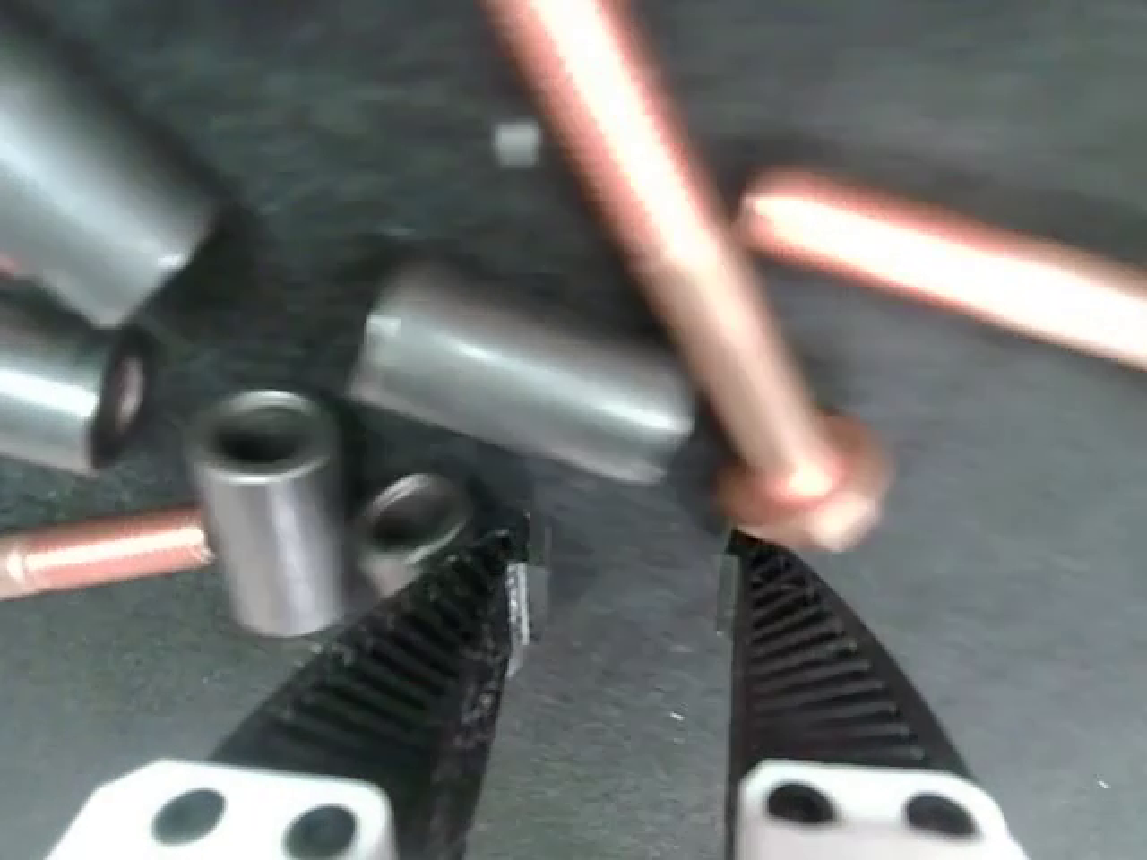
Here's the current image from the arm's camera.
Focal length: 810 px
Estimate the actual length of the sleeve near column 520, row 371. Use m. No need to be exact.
0.04 m.

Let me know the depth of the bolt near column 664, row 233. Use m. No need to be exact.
0.08 m.

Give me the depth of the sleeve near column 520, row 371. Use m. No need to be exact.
0.09 m.

